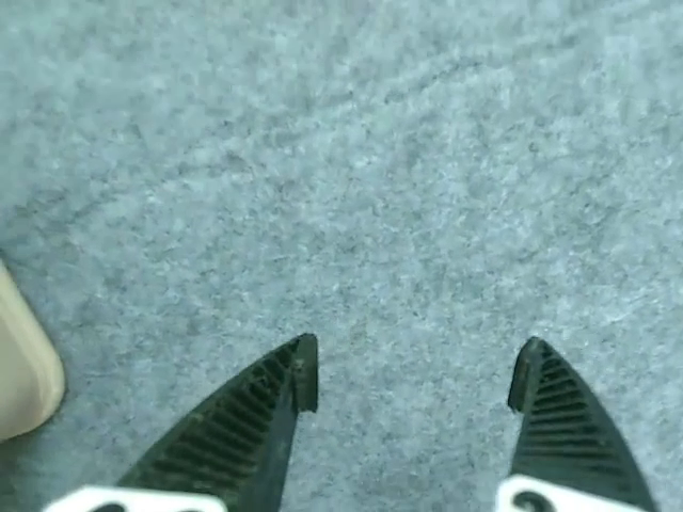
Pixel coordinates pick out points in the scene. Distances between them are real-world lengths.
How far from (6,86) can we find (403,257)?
0.12 meters

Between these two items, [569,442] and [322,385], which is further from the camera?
[322,385]

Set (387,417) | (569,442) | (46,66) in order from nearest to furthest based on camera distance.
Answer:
(569,442), (46,66), (387,417)

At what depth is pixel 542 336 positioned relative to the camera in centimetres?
14.8

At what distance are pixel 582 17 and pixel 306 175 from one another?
0.09 metres

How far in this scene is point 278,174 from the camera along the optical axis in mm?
135

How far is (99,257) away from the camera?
5.37 inches

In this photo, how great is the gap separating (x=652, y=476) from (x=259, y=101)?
17.2 cm

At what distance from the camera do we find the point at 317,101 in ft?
0.43

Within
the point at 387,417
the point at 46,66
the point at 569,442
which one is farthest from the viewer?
the point at 387,417

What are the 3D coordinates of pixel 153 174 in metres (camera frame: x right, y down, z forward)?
(-0.055, -0.023, 0.133)

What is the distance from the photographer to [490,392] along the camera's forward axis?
150 mm

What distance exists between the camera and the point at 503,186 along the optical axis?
138mm

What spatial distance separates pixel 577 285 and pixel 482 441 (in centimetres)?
5.7

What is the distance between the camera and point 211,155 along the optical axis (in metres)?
0.13

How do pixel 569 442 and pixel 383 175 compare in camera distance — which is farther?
pixel 383 175

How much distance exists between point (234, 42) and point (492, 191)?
0.08m

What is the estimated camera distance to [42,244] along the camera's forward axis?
135 millimetres

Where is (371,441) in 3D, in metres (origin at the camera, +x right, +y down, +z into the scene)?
(0.006, 0.058, 0.152)

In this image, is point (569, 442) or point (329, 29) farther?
point (329, 29)

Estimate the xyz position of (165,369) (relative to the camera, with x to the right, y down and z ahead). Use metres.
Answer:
(-0.056, 0.034, 0.144)

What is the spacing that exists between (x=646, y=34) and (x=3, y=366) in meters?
0.20

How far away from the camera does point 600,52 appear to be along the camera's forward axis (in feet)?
0.44
